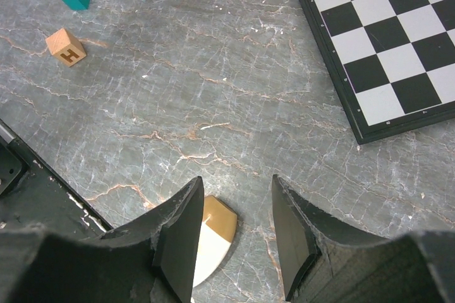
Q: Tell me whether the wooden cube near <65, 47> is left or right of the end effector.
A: left
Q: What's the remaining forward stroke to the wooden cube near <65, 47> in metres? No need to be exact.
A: 0.24 m
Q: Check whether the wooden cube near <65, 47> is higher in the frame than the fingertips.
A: yes
